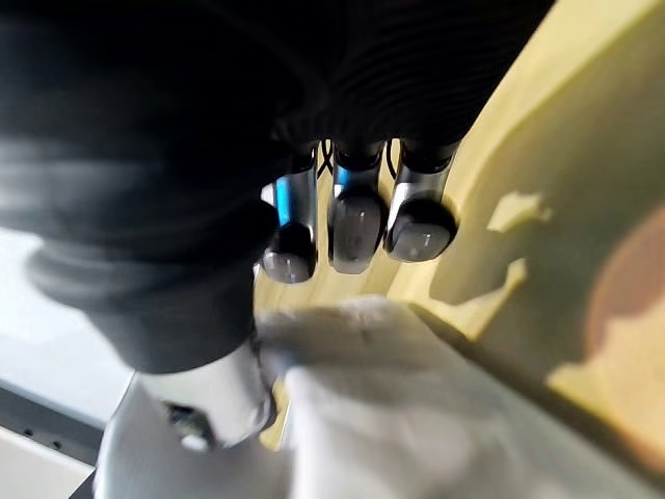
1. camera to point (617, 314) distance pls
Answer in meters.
0.122
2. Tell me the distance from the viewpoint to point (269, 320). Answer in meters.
0.123
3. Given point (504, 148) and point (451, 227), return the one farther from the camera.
point (504, 148)
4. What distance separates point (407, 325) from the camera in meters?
0.157
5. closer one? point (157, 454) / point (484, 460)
point (157, 454)
